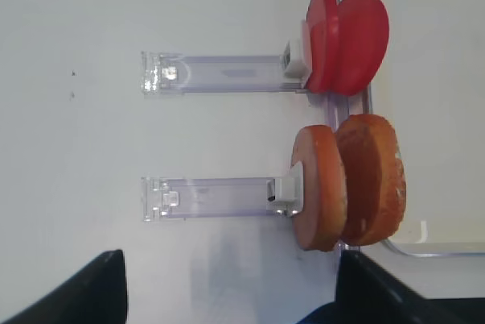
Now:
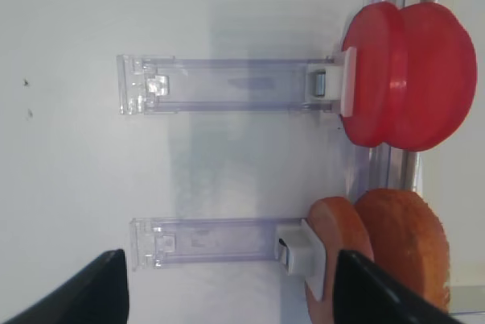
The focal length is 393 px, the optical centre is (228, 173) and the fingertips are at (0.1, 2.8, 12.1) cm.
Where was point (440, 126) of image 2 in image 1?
[371, 61]
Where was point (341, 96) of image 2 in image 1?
[302, 56]
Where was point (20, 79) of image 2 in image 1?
[66, 70]
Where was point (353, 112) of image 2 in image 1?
[312, 69]
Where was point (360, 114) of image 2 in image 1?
[317, 69]
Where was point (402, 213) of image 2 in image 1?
[362, 124]
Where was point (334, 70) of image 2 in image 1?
[295, 39]
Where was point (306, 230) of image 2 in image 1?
[290, 171]
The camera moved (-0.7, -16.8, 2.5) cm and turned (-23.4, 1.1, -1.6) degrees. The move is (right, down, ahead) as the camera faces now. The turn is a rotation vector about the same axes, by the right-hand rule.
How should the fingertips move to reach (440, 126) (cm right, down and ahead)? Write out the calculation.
Same point in image 1: (371, 61)
Lens distortion: small
Corrected for the turn = (371, 61) rotated by (23.4, -1.1, 1.6) degrees = (402, -141)
Disparity in y = -141 − 126 = -267 px
Pixels from centre = -141 − 173 = -314 px
Depth = (focal length × move down − pixels from centre × move ahead) ÷ disparity = (393 × (-16.8) − (-314) × 2.5) ÷ (-267) = (-6602.4 − (-785)) ÷ (-267) = -5817.4 ÷ (-267) = 21.8 cm
Right of the camera ≈ 11.6 cm
Down from the camera ≈ -2.6 cm
From the fingertips = (right, down, depth) − fingertips = (11.6, -2.6, 21.8) − (0.1, 2.8, 12.1) = (11.5, -5.4, 9.7) cm
Between the fingers? no
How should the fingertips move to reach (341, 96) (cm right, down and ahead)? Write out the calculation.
Same point in image 1: (302, 56)
Lens distortion: small
Corrected for the turn = (302, 56) rotated by (23.4, -1.1, 1.6) degrees = (318, -153)
Disparity in y = -153 − 96 = -249 px
Pixels from centre = -153 − 173 = -326 px
Depth = (focal length × move down − pixels from centre × move ahead) ÷ disparity = (393 × (-16.8) − (-326) × 2.5) ÷ (-249) = (-6602.4 − (-815)) ÷ (-249) = -5787.4 ÷ (-249) = 23.2 cm
Right of the camera = (x − centre x) × depth ÷ focal length = (341 − 228) × 23.2 ÷ 393 = 6.7 cm
Down from the camera = (y − centre y) × depth ÷ focal length = (96 − 173) × 23.2 ÷ 393 = -4.5 cm
From the fingertips = (right, down, depth) − fingertips = (6.7, -4.5, 23.2) − (0.1, 2.8, 12.1) = (6.6, -7.3, 11.1) cm
Between the fingers? no
